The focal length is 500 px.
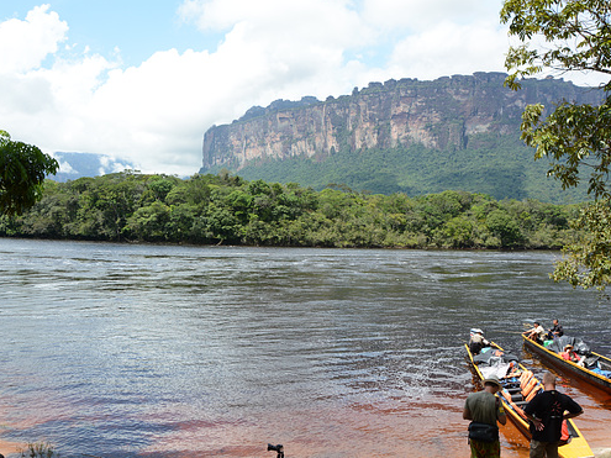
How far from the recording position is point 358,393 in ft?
50.9

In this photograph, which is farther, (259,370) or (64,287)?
(64,287)

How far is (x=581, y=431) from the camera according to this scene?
13.3 metres

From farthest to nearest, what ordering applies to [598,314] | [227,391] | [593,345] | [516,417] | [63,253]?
[63,253] → [598,314] → [593,345] → [227,391] → [516,417]

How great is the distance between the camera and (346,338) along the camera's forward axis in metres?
22.7

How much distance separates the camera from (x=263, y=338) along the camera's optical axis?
22.4 metres

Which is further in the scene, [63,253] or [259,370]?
[63,253]

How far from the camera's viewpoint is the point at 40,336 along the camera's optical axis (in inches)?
833

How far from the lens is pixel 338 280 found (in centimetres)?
4496

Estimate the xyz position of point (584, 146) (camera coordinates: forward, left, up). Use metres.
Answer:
(9.16, -5.05, 1.50)

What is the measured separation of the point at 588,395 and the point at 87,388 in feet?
51.1

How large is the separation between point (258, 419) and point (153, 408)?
2948 mm

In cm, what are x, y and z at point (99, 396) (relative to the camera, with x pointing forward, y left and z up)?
(1442, 588, -479)

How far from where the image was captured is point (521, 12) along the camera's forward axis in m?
10.0

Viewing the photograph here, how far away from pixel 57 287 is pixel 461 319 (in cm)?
2730

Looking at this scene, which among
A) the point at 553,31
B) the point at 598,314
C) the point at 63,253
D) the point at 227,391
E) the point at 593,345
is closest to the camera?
the point at 553,31

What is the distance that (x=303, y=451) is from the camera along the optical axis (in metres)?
11.4

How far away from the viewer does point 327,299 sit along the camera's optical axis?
1341 inches

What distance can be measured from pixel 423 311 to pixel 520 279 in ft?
74.9

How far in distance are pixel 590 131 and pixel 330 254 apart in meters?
70.6

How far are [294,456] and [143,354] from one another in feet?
33.3

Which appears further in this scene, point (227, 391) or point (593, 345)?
point (593, 345)

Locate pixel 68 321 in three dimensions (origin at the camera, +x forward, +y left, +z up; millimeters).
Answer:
(24556, 11562, -4515)
